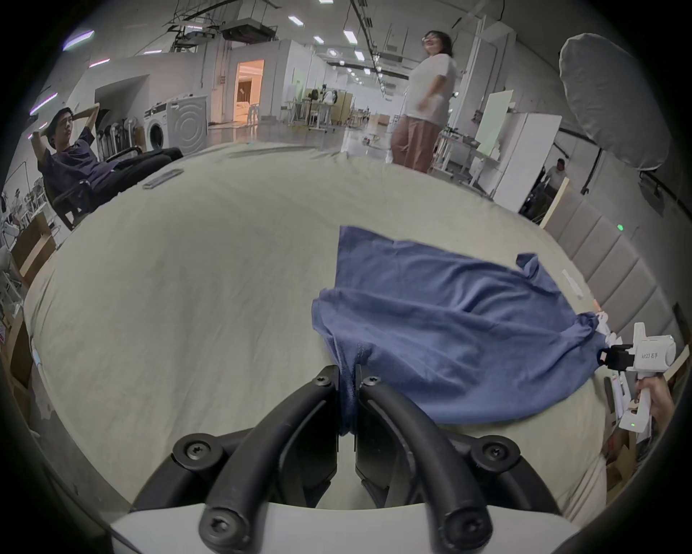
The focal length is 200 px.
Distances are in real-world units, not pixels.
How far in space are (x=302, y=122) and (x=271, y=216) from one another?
617.3 cm

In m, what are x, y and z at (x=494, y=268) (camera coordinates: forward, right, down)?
(0.362, 0.314, -0.019)

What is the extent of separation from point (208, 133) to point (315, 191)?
225.05 inches

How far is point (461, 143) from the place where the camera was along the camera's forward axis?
284.1 cm

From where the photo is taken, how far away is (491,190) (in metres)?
2.85

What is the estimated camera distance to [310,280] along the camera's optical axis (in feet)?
0.86

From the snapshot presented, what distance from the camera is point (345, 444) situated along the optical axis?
142 millimetres

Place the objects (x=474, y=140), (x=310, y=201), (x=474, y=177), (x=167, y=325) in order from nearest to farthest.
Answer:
(x=167, y=325) → (x=310, y=201) → (x=474, y=140) → (x=474, y=177)

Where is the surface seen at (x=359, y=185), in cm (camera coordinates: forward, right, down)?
(52.8, 3.6, -25.4)

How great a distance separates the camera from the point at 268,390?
16.0 cm

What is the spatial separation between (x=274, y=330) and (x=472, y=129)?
20.280ft

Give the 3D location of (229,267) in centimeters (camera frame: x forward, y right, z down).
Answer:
(25.0, -15.8, -1.4)

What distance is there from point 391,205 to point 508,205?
3.05m

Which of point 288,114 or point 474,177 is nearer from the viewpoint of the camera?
point 474,177

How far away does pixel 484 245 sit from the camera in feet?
1.47

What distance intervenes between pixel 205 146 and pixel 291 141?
1.89m

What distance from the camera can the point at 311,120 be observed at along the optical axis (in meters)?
4.56

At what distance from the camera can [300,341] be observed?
202 millimetres

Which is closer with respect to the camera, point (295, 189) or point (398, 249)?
point (398, 249)

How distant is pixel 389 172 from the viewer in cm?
68.9

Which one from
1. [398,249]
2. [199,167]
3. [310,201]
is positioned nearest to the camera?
[398,249]

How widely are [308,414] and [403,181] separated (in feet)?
2.40

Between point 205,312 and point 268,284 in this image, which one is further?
point 268,284
